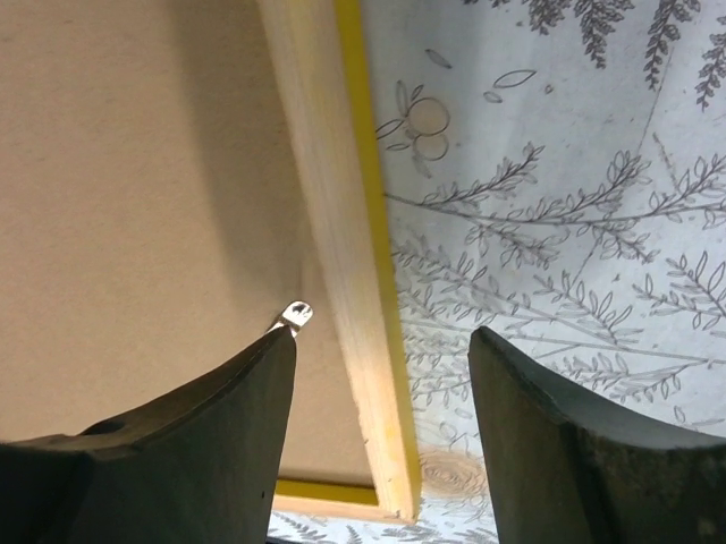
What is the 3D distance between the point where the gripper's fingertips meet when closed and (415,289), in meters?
0.02

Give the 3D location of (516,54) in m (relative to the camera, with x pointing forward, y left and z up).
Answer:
(0.109, -0.035, 0.049)

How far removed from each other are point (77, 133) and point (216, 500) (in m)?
0.11

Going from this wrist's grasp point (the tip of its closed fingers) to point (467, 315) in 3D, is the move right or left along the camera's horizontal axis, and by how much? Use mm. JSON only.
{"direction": "right", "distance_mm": 29}

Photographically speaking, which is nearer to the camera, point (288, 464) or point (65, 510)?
point (65, 510)

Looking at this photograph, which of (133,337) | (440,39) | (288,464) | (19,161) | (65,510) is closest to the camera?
(65,510)

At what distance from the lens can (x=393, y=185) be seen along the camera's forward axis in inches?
5.33

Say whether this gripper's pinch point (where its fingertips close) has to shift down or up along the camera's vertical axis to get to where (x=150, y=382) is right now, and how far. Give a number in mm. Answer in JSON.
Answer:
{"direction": "down", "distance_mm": 26}

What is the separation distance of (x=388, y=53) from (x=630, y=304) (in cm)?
10.0

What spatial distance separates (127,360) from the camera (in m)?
0.20

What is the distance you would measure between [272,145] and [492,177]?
0.194 feet

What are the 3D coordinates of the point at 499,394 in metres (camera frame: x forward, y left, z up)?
(0.108, -0.031, -0.028)

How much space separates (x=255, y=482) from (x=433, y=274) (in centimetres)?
7.8

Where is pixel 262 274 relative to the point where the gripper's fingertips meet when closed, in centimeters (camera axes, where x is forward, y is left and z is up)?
(1.2, 3.8, 1.9)

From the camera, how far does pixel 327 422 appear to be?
0.657ft

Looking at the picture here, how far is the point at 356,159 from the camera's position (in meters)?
0.13

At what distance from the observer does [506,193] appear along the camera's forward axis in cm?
13.0

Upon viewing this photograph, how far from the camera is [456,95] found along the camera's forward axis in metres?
0.12

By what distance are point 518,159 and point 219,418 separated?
0.304 feet

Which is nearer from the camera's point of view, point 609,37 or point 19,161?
point 609,37

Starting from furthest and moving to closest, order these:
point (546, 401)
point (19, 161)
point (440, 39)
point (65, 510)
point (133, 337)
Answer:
point (133, 337) > point (19, 161) > point (440, 39) > point (546, 401) > point (65, 510)

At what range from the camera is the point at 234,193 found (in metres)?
0.14

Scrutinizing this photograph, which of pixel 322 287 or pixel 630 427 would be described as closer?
pixel 630 427

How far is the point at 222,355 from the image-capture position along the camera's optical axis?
0.618 ft

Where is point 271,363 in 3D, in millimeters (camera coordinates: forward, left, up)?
(121, 22, -22)

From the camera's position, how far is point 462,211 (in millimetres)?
136

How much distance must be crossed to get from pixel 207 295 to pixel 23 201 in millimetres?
65
